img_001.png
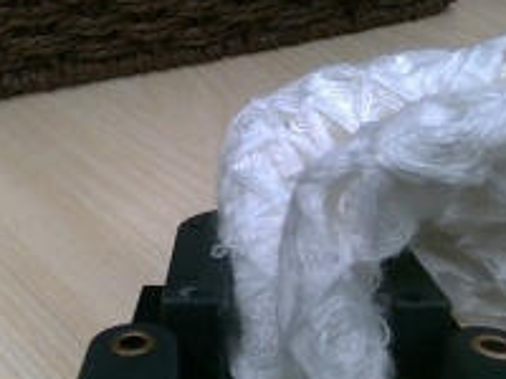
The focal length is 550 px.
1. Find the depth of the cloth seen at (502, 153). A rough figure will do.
74 mm from the camera.
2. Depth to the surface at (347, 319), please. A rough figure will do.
The surface at (347, 319) sits about 74 mm away.
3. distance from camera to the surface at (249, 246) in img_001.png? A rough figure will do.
The surface at (249, 246) in img_001.png sits about 86 mm away.
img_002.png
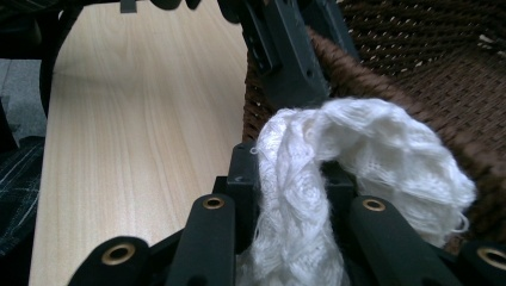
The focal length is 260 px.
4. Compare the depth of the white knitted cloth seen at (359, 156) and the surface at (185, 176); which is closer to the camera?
The white knitted cloth seen at (359, 156), by the look of it.
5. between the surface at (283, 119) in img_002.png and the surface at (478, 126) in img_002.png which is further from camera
the surface at (478, 126) in img_002.png
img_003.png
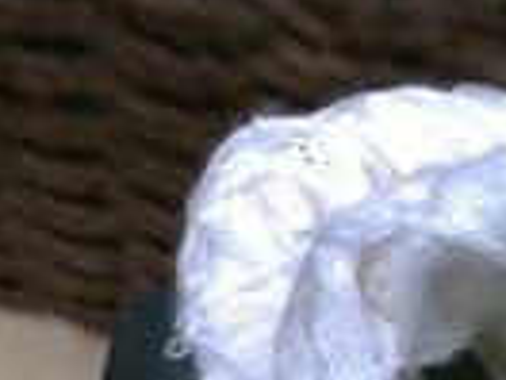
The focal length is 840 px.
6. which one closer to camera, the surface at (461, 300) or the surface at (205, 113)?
The surface at (461, 300) is in front.
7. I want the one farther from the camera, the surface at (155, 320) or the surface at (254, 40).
Farther: the surface at (254, 40)
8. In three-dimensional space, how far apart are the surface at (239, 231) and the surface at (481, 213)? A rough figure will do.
roughly 25 mm
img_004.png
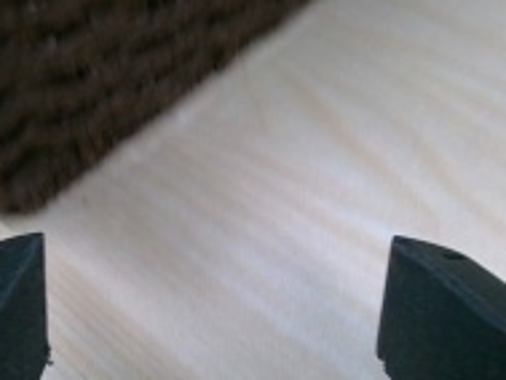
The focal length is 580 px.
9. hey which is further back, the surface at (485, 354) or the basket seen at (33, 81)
The more distant is the basket seen at (33, 81).
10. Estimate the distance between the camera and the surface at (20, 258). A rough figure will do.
About 86 mm from the camera.
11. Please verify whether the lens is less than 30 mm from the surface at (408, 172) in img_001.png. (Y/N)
N
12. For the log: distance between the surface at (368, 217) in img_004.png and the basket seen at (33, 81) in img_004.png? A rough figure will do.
Around 93 mm.
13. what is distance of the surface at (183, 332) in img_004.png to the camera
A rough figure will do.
That's 136 mm.
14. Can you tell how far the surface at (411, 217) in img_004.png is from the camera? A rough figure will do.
It's about 165 mm away.
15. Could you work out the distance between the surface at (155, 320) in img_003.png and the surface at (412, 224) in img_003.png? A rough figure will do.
Close to 32 mm.
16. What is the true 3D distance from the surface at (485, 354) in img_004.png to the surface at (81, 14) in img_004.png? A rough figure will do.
Best guess: 104 mm.
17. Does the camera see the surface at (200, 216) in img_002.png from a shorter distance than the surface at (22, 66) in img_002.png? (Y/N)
Y
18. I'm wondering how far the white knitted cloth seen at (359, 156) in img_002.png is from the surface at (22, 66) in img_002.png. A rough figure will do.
Straight line: 1608 mm.
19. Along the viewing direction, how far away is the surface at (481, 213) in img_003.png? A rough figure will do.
Depth: 72 mm.
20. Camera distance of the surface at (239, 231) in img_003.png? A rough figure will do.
86 mm, roughly.
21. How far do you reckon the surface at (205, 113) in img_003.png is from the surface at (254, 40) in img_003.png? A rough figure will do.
Somewhere around 17 mm.
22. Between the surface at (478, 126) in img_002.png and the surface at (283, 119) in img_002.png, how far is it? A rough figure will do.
265 mm
